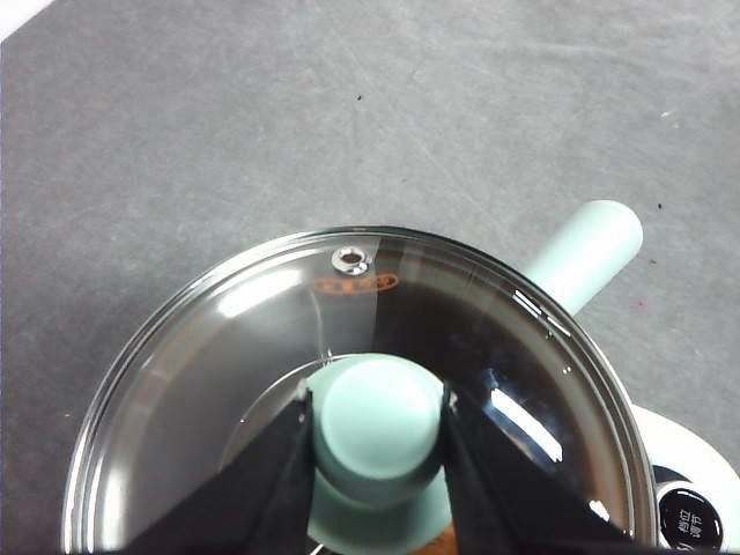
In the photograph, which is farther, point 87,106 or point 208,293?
point 87,106

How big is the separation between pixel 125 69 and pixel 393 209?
0.816 ft

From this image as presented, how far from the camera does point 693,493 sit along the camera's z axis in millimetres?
218

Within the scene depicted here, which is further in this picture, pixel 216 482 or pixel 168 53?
pixel 168 53

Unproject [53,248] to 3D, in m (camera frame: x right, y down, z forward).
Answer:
(-0.208, -0.019, 0.339)

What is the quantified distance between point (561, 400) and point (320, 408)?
9.0cm

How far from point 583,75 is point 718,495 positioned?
356 mm

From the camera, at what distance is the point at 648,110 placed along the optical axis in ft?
1.45

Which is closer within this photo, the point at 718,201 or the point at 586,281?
the point at 586,281

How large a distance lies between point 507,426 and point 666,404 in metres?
0.20

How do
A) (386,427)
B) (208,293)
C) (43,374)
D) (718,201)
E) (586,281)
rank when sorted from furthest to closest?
1. (718,201)
2. (43,374)
3. (586,281)
4. (208,293)
5. (386,427)

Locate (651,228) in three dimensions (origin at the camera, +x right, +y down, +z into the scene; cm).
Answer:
(19.7, -3.6, 38.1)

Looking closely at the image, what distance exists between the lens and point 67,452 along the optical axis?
0.28m

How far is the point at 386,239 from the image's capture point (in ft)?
0.63

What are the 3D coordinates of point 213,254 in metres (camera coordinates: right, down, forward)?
(-0.108, -0.015, 0.344)

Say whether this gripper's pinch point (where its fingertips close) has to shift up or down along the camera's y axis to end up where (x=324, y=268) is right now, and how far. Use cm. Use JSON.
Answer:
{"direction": "up", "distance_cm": 3.3}

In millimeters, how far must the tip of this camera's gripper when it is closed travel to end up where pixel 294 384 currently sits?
59

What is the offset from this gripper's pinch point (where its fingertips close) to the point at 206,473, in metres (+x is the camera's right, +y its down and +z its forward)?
(-0.052, 0.028, 0.032)

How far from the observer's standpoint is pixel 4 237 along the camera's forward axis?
1.117ft

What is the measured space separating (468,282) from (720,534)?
15.0cm

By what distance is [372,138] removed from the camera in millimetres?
406

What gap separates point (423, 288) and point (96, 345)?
22.1cm

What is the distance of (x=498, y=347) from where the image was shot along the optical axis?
176 millimetres

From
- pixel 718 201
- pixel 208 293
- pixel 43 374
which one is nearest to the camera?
pixel 208 293

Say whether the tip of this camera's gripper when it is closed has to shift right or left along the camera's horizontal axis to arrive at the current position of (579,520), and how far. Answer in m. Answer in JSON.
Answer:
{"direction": "right", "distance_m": 0.026}

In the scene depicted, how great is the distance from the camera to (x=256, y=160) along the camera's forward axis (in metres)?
0.39

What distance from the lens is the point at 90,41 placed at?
437 millimetres
